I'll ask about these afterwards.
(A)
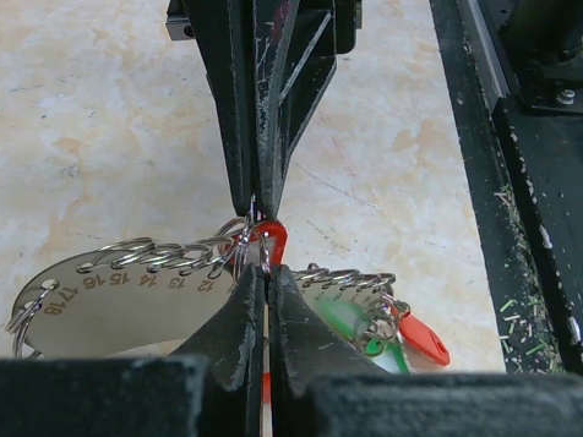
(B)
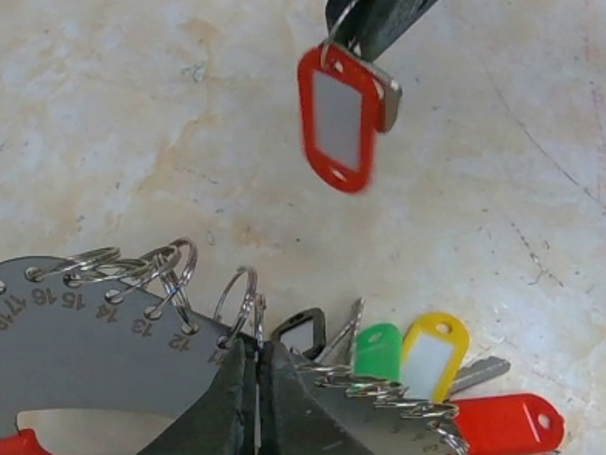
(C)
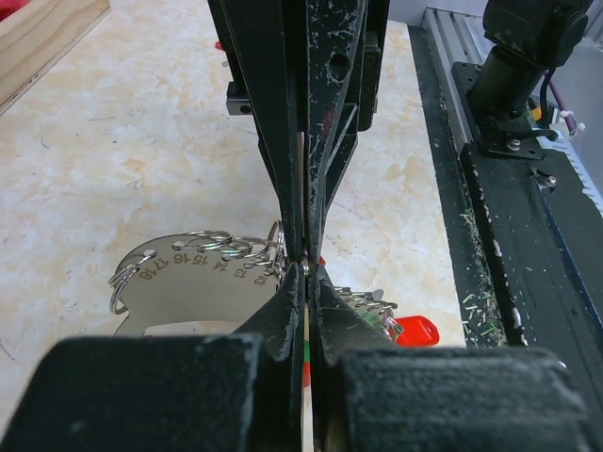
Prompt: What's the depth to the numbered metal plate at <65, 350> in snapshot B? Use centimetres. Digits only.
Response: 15.1

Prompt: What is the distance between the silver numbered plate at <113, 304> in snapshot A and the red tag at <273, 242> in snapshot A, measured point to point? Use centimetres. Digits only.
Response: 5.8

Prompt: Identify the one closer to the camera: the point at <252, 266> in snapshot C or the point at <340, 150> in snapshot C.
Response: point at <252, 266> in snapshot C

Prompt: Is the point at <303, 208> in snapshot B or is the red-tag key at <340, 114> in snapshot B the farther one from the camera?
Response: point at <303, 208> in snapshot B

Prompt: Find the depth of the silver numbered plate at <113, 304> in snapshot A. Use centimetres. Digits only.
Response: 15.7

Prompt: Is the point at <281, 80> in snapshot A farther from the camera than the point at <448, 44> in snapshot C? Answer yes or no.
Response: No

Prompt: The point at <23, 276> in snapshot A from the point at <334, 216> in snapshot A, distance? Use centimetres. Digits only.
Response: 18.4

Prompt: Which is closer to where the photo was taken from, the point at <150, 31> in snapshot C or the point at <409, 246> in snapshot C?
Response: point at <409, 246> in snapshot C

